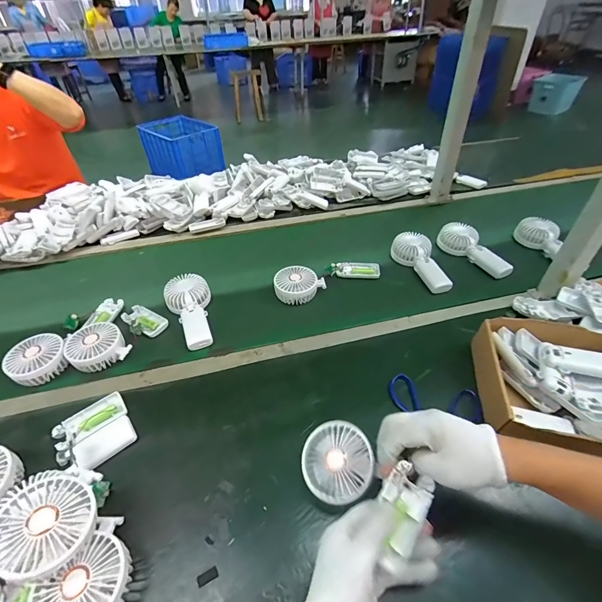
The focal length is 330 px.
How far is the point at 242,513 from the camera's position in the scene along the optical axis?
1.358 feet

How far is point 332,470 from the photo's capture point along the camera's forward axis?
0.401 metres

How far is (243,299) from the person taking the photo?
2.285 ft

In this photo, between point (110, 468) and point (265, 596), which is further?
point (110, 468)

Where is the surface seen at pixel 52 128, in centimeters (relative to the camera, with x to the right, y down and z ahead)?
(-83.5, -58.1, 112.4)

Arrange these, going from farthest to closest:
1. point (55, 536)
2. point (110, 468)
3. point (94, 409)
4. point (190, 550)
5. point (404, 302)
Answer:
point (404, 302), point (94, 409), point (110, 468), point (190, 550), point (55, 536)

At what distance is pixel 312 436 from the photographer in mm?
431

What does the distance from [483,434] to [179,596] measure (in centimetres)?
36.5

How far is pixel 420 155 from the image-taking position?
1.171 meters

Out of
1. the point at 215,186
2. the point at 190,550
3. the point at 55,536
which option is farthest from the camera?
the point at 215,186

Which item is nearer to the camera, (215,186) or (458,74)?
(458,74)

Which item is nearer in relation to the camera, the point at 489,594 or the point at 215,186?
the point at 489,594

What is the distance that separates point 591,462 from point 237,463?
39.9 centimetres

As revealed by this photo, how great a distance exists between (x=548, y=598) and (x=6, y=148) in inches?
62.97

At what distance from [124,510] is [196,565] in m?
0.114

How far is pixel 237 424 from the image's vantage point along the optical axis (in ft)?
1.623

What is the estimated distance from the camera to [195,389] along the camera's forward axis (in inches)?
20.95

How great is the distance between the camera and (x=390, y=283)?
0.725 metres

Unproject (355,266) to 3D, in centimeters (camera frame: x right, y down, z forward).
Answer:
(12.2, -7.5, 74.0)

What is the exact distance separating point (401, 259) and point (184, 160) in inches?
91.63

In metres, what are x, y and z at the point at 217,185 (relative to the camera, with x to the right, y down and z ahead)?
(-0.254, -0.349, 1.012)

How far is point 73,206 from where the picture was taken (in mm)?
870

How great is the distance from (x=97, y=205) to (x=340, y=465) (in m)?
0.849
